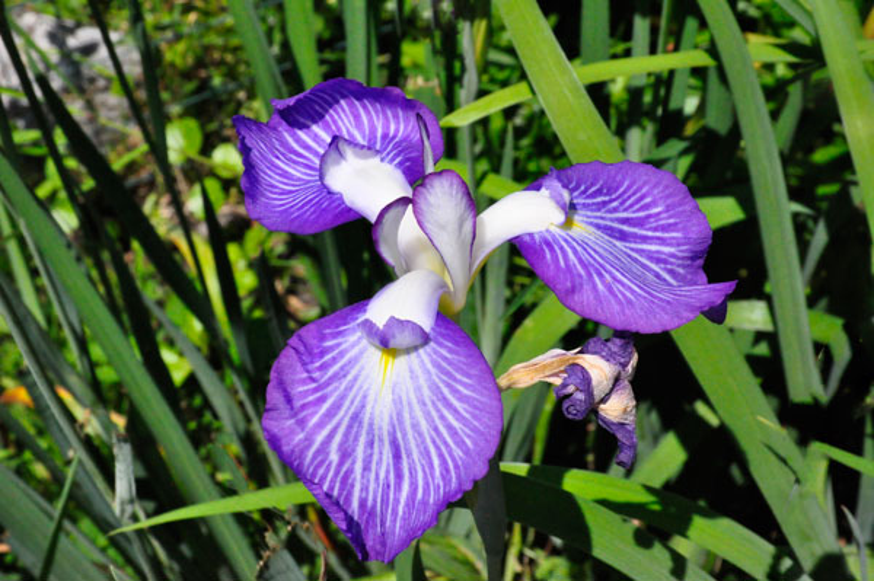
Operator: Grasp planning: width of the white and purple petal at pixel (383, 425)?
Robot: About 2.5 in
